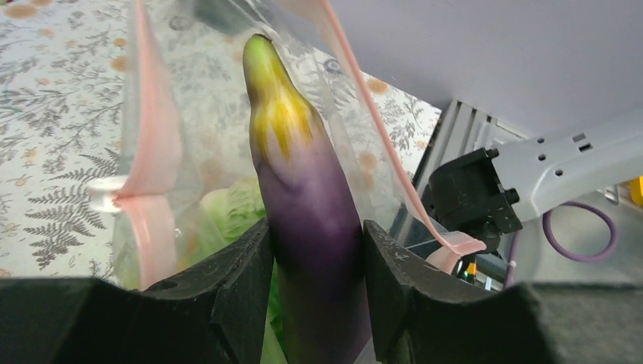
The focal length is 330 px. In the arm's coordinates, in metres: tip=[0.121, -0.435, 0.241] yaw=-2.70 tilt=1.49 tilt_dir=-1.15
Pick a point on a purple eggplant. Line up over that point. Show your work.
Purple eggplant: pixel (311, 211)
Where the gripper would land: (318, 226)
Error right in the image: about -0.008 m
Error up in the image: about -0.010 m, after correcting for the viewing angle (in raw pixels, the point is above the landing spot)
Image right, in the arm's axes = (cos(yaw), sin(yaw)) = (cos(-2.70), sin(-2.70)) = (-0.904, -0.427)
Image up, in the arm's axes = (-sin(yaw), cos(yaw)) = (0.427, -0.904)
Move = error right * image right + error up * image up = -0.008 * (-0.904, -0.427) + (-0.010) * (0.427, -0.904) = (0.003, 0.012) m
New position = tip + move = (0.121, -0.435) + (0.003, 0.012) = (0.124, -0.423) m
Length of the move = sqrt(0.003^2 + 0.012^2) = 0.012 m
Lined up before the move (within 0.02 m)? 0.012 < 0.02, so yes
